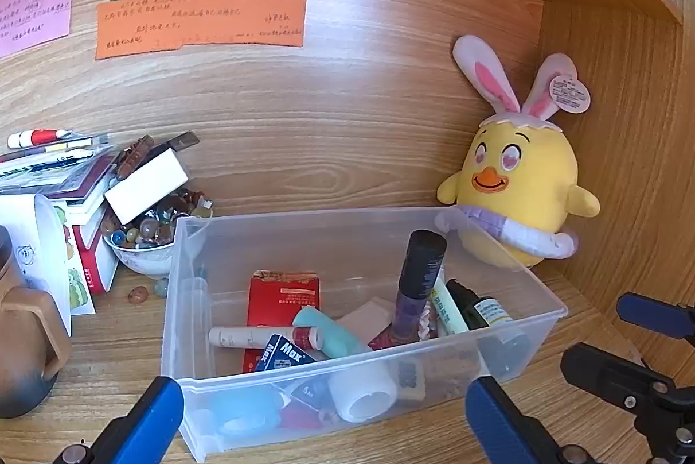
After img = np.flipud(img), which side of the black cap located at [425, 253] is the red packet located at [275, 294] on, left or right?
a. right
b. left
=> b
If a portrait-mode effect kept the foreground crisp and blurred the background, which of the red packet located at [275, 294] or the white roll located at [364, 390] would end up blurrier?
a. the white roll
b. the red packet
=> b
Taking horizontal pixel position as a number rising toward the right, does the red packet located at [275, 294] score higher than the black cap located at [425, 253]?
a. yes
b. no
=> b
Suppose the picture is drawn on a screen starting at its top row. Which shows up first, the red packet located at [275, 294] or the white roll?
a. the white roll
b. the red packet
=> b
